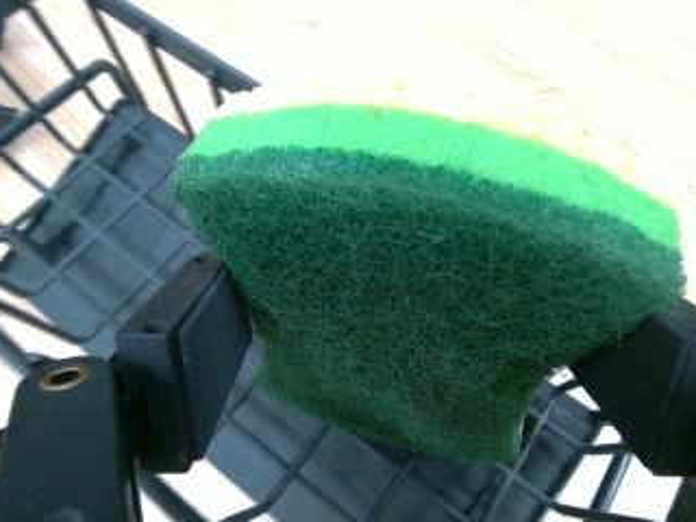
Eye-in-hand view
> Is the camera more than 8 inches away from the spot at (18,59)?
Yes.
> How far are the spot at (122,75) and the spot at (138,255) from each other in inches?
3.0
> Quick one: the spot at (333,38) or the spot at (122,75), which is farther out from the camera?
spot at (333,38)
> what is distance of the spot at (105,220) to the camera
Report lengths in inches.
7.7
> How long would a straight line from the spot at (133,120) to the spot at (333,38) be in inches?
5.2
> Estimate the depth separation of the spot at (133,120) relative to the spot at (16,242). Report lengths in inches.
1.1
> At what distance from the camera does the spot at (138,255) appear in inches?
7.3
